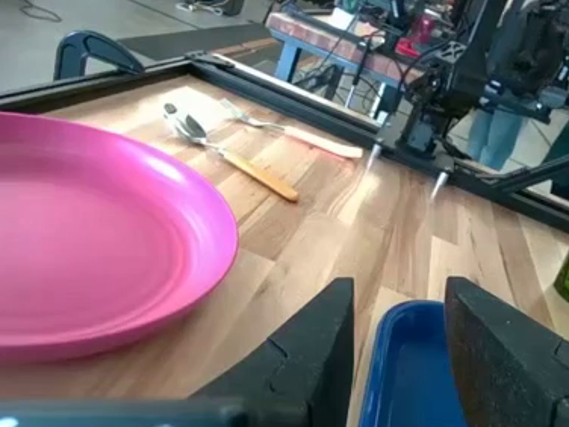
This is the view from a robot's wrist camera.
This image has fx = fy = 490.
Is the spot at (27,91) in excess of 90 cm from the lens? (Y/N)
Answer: N
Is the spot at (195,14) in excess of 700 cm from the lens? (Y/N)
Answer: N
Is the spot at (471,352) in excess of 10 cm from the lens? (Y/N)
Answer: N
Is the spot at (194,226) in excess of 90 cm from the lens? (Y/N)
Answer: N
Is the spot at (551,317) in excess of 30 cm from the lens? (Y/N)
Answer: Y
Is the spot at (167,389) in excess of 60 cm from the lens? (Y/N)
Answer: N
